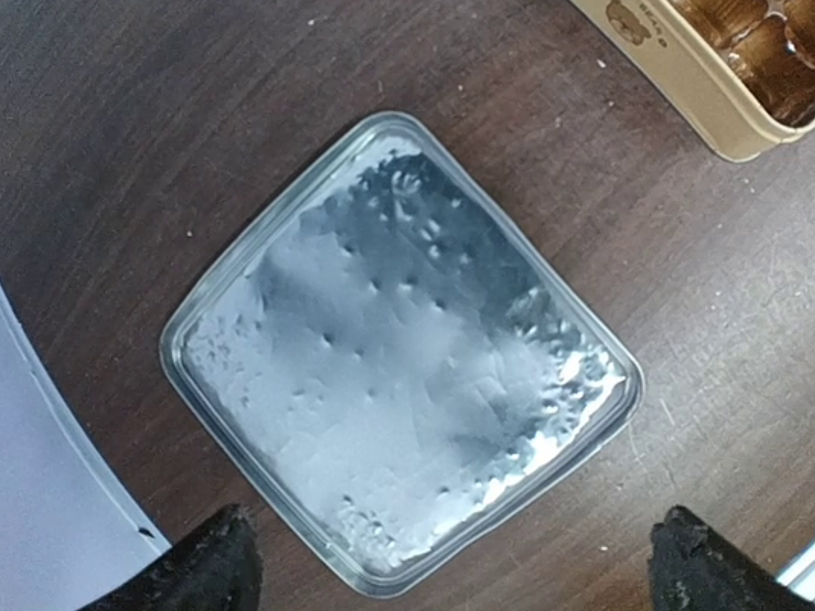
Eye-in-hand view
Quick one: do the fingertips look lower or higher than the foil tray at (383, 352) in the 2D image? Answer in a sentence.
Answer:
The fingertips are lower in the 2D image.
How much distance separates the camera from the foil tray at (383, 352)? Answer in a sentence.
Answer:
The depth of the foil tray at (383, 352) is 240 millimetres.
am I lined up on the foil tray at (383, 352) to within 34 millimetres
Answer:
No.
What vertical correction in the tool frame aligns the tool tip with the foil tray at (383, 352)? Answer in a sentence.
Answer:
The TCP, moving up or down in the gripper's frame to center on the foil tray at (383, 352), needs to go 45 millimetres down.
